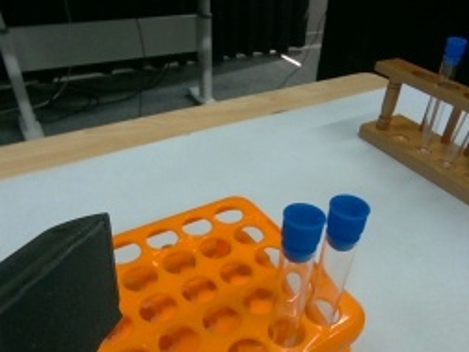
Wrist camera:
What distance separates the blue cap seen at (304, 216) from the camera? Roughly 152 mm.
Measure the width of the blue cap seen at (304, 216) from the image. Approximately 15 mm.
